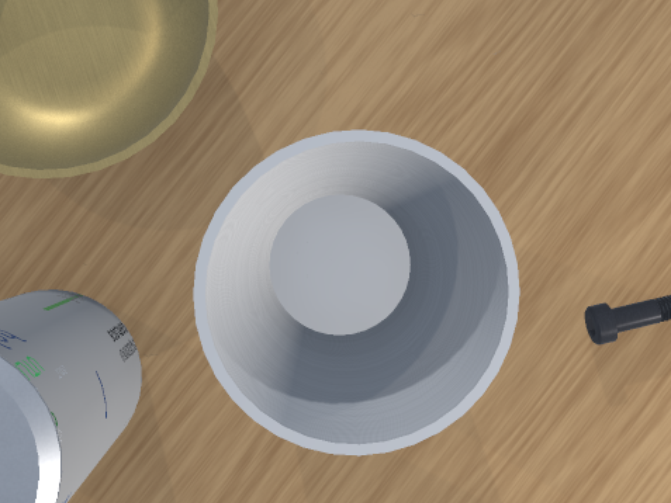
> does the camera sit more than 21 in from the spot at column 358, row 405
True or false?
False
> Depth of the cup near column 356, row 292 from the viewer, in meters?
The depth is 0.342 m.
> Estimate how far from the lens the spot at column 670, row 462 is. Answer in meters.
Estimated at 0.355 m.
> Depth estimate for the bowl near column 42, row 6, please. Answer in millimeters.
I'd say 331 mm.
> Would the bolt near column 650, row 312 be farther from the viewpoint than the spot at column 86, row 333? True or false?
True
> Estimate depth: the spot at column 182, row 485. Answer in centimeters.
Depth: 34.7 cm.
